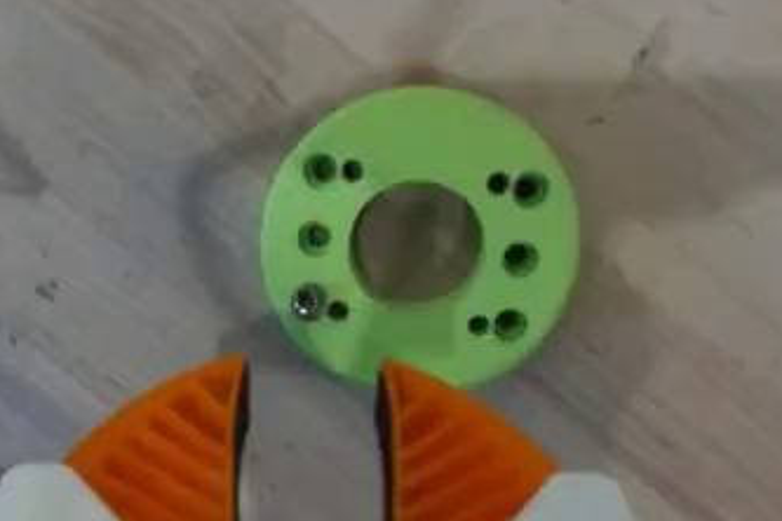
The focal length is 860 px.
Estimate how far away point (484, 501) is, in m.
0.162
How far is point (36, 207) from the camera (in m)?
0.268
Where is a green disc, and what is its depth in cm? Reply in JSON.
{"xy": [421, 235], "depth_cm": 25.5}
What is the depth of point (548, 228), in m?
0.239
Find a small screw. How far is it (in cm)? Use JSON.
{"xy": [304, 303], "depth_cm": 25.4}
